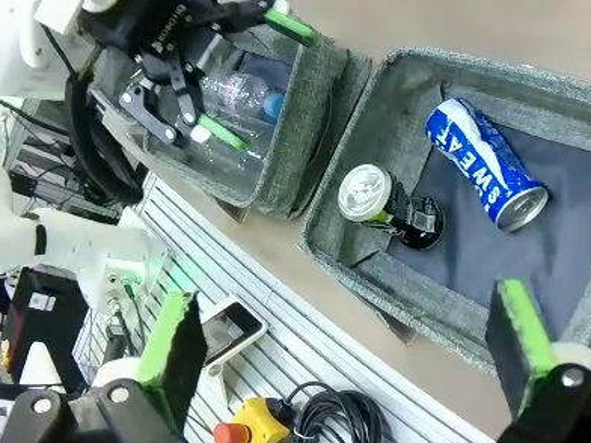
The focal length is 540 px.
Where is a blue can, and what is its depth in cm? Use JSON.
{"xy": [513, 198], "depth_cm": 42.7}
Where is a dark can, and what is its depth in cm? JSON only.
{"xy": [373, 199], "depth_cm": 43.8}
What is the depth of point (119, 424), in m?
0.08
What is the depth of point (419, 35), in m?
0.62
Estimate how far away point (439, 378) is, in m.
0.46
